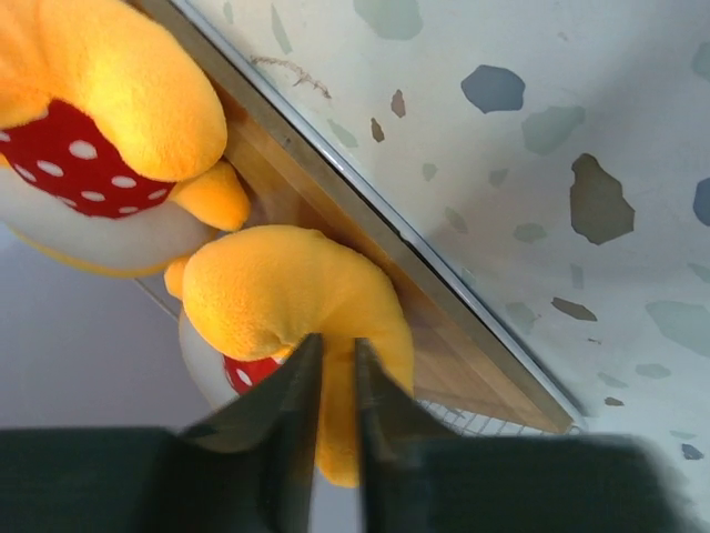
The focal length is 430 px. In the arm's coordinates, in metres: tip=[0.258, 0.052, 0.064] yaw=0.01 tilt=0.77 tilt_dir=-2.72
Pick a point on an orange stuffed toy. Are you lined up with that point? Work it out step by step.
Orange stuffed toy: pixel (117, 185)
Where the gripper would land, going straight down: (362, 315)
Error right in the picture ≈ -0.104 m
Error up in the picture ≈ 0.008 m
Picture right, in the arm's axes = (cos(yaw), sin(yaw)) = (cos(0.01), sin(0.01)) = (1.000, 0.010)
Picture up, in the arm's axes = (-sin(yaw), cos(yaw)) = (-0.010, 1.000)
Move = error right * picture right + error up * picture up = -0.104 * (1.000, 0.010) + 0.008 * (-0.010, 1.000) = (-0.104, 0.007) m
New position = tip + move = (0.258, 0.052) + (-0.104, 0.007) = (0.154, 0.059) m
Distance to move = sqrt((-0.104)^2 + 0.007^2) = 0.104 m
Lined up (within 0.02 m)? 0.104 >= 0.02, so no
